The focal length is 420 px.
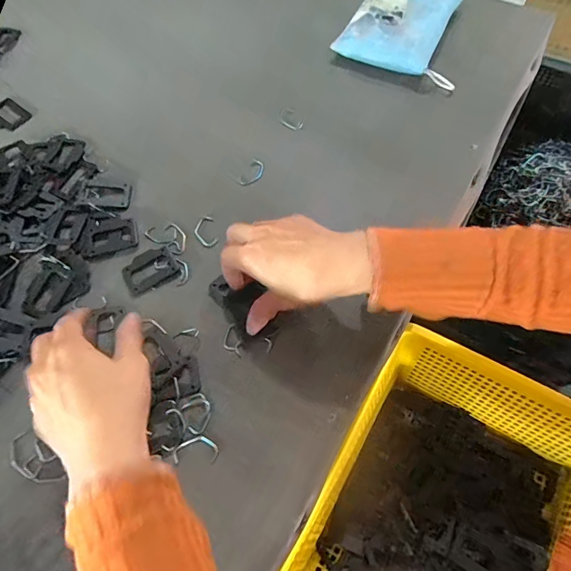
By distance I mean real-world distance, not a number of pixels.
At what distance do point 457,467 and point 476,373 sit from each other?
0.10 meters

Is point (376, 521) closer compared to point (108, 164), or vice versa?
point (376, 521)

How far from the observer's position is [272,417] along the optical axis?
1.145ft

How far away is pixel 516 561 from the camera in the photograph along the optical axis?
0.37 metres

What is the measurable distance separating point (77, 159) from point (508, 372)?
0.50m

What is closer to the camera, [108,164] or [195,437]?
[195,437]

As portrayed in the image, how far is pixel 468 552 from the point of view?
38.6cm

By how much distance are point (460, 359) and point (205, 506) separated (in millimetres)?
260

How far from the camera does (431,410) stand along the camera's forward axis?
46.4 centimetres

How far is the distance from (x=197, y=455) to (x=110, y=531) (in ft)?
0.41

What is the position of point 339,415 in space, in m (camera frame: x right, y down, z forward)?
(0.044, 0.107, 0.345)

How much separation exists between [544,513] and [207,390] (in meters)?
0.35

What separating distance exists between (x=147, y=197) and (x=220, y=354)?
0.653 ft

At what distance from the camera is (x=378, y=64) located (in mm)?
504

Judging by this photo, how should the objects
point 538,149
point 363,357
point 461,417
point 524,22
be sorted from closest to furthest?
1. point 363,357
2. point 461,417
3. point 524,22
4. point 538,149

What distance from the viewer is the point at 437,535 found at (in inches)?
15.61

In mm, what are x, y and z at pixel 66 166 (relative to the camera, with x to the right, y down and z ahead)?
(-248, -135, 468)

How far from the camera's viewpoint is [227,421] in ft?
1.14

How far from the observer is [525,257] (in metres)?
0.28

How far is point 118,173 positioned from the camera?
462 mm

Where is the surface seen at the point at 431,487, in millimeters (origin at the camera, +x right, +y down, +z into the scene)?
(145, 200, 417)

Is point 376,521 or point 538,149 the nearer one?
point 376,521

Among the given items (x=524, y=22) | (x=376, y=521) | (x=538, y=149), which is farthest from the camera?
(x=538, y=149)
